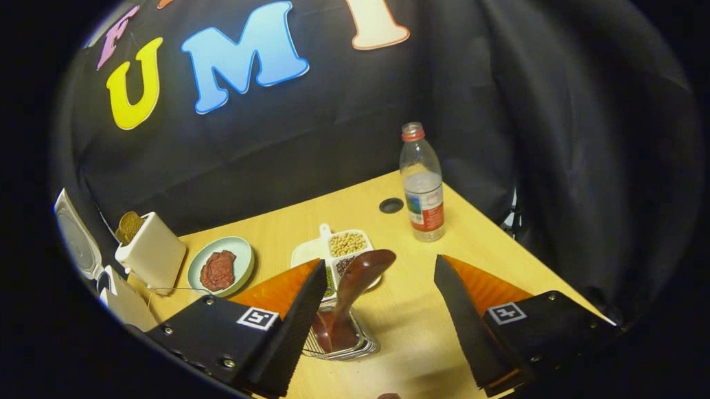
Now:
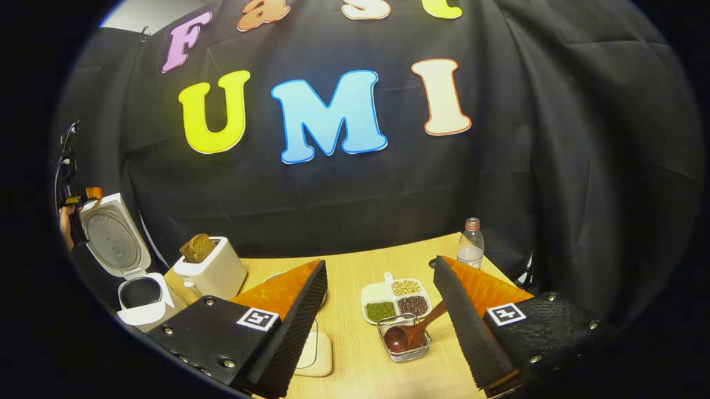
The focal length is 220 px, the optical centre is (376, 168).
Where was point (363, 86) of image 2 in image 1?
[275, 15]
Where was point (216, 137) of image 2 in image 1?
[136, 109]
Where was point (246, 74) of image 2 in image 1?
[159, 40]
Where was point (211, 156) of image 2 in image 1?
[135, 131]
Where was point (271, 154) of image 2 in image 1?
[186, 108]
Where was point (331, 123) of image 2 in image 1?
[242, 59]
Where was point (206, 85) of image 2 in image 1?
[127, 64]
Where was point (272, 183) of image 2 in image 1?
[193, 140]
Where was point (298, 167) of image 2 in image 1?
[214, 115]
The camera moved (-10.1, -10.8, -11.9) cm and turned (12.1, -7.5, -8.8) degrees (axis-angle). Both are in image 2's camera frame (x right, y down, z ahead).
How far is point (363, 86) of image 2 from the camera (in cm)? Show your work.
In image 1: (275, 15)
Lens distortion: too large to triangulate
Depth ≈ 63.7 cm
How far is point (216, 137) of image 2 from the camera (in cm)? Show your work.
In image 1: (136, 109)
Lens distortion: too large to triangulate
Depth ≈ 59.4 cm
